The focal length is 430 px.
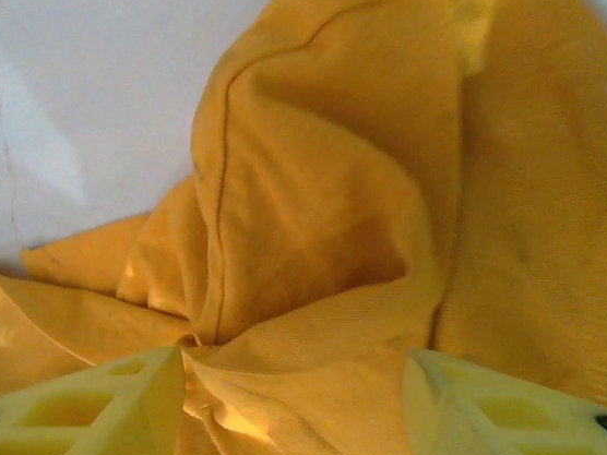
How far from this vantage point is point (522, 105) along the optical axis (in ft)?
0.347

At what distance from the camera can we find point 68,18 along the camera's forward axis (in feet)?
0.528

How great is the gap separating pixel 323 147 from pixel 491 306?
0.067 m

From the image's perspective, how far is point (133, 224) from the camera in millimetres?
189

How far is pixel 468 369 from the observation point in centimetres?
8.2

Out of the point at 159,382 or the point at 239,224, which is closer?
the point at 159,382

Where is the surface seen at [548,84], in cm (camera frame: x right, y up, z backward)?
(5.8, 3.4, -10.2)

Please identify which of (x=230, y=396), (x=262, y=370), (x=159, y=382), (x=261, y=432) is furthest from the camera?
(x=261, y=432)

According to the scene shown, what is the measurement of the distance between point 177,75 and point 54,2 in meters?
0.064

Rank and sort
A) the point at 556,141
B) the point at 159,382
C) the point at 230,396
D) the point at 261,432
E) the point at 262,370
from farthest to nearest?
the point at 261,432 → the point at 230,396 → the point at 262,370 → the point at 556,141 → the point at 159,382

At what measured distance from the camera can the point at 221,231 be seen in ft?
0.427

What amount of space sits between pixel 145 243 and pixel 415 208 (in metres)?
0.119

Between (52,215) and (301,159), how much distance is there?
16.5 cm

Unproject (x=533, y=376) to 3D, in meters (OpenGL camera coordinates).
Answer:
(0.066, -0.043, -0.125)

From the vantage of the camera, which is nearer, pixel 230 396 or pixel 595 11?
pixel 595 11

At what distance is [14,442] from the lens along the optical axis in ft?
0.192

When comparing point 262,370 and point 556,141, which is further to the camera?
point 262,370

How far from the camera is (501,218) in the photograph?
119 mm

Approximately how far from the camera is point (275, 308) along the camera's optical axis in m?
0.137

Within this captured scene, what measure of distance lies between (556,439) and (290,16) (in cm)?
10.8

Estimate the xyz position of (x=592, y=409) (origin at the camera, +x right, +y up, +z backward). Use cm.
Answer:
(4.5, -2.8, -6.9)

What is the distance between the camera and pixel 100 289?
8.51 inches

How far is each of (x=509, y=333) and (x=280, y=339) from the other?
0.066 meters
